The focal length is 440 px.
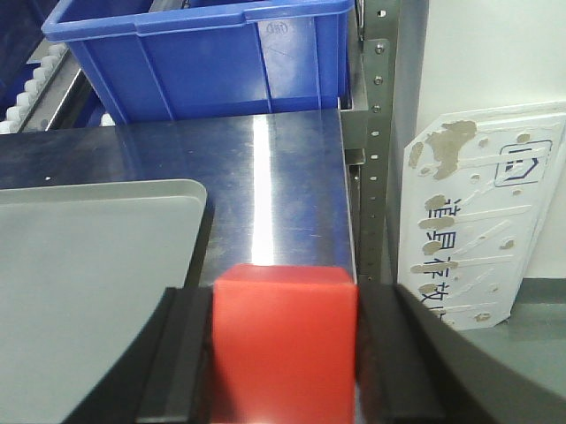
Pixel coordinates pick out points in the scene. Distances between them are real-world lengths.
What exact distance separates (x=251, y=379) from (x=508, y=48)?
0.814m

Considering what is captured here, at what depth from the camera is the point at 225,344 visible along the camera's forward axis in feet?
0.325

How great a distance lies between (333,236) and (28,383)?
265 mm

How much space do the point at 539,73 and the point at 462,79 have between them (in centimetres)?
12.8

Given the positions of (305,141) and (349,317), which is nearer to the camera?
(349,317)

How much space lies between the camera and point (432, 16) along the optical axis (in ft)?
2.413

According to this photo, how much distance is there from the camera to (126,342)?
345 millimetres

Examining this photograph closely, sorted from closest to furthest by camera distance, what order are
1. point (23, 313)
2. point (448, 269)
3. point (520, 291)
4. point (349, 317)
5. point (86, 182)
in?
point (349, 317) → point (23, 313) → point (86, 182) → point (448, 269) → point (520, 291)

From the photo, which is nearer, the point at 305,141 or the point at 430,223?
the point at 305,141

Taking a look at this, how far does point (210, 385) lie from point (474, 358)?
0.054 m

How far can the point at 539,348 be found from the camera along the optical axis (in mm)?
1157

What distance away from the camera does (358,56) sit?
663 mm

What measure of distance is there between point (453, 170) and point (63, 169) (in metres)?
0.686

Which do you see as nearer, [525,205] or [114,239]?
[114,239]

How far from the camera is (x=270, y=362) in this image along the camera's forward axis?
0.099 meters

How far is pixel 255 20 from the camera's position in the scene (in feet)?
1.578

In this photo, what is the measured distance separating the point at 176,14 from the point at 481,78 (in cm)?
55.9

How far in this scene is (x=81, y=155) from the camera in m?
0.552

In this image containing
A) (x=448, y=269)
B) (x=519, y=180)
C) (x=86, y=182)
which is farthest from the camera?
(x=448, y=269)

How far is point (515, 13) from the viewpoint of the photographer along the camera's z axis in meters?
0.717

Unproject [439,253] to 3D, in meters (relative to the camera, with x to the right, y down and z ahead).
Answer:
(0.362, 0.132, 1.020)

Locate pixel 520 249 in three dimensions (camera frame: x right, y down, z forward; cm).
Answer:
(54.6, 12.1, 102.3)

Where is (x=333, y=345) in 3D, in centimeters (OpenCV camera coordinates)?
(1.1, 3.4, 9.9)
